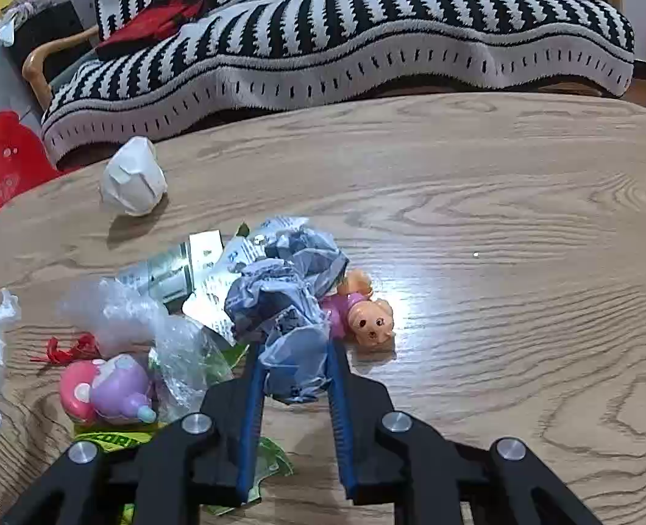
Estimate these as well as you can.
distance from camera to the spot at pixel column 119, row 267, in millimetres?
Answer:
Roughly 315 mm.
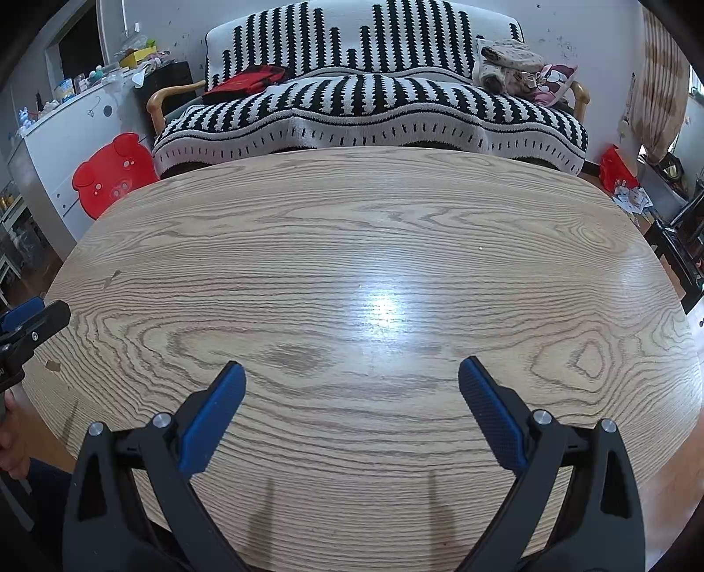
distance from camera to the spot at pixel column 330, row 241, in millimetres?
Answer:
Roughly 272 mm.
